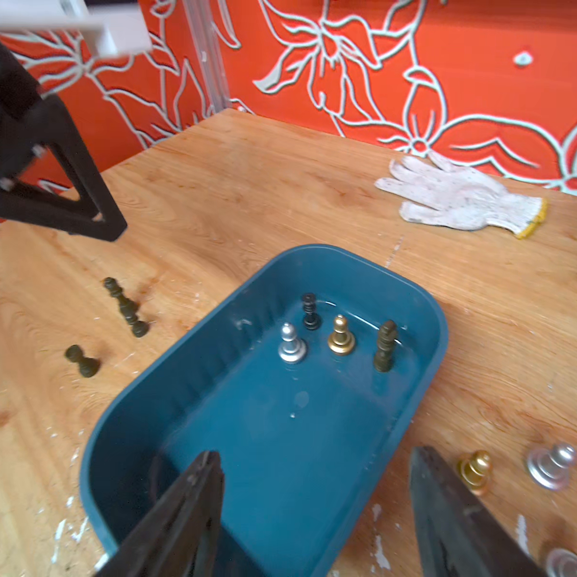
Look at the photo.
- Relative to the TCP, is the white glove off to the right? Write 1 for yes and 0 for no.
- 1
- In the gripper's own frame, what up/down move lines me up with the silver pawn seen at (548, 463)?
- down by 112 mm
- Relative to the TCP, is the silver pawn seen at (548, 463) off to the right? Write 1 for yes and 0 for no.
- 1
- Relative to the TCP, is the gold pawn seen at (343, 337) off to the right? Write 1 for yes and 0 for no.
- 1
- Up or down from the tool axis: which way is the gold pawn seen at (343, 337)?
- down
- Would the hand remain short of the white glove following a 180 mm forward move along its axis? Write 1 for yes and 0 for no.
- 1
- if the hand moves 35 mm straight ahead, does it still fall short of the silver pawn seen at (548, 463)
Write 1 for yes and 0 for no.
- 1
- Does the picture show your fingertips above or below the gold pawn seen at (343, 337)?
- below
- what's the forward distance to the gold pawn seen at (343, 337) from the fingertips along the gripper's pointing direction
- about 183 mm
